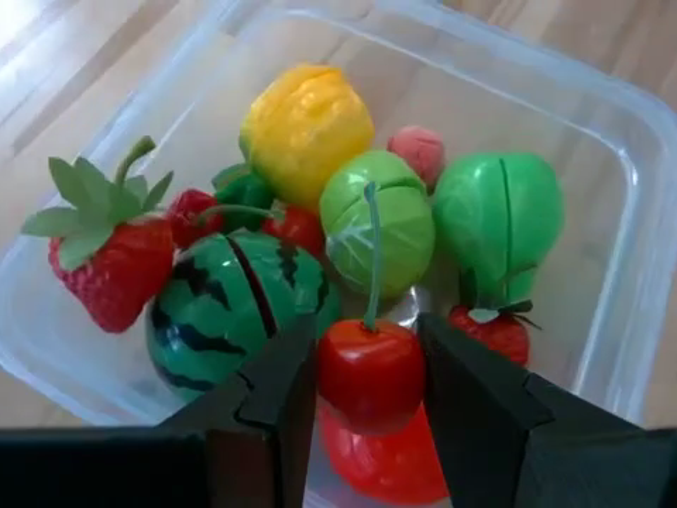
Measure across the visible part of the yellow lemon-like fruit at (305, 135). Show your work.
Real span: about 4.8 cm
Edges: (263, 178), (352, 89)
Span in the image = sqrt((352 - 263)^2 + (178 - 89)^2) = 126 px
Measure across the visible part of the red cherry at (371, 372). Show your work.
Real span: about 2.2 cm
Edges: (371, 330), (371, 433)
Span in the image = 433 - 330 = 103 px
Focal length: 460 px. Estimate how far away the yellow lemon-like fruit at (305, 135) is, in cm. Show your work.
Distance from the camera = focal length * real span / span in the image = 460 * 4.8 / 126 = 17.5 cm
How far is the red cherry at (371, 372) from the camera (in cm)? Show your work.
Distance from the camera = focal length * real span / span in the image = 460 * 2.2 / 103 = 9.8 cm
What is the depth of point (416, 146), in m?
0.19
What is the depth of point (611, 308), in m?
0.20
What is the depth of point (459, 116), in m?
0.23
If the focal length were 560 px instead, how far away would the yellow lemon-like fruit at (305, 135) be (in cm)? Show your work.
Distance from the camera = focal length * real span / span in the image = 560 * 4.8 / 126 = 21.3 cm
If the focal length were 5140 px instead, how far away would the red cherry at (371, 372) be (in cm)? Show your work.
Distance from the camera = focal length * real span / span in the image = 5140 * 2.2 / 103 = 109.8 cm
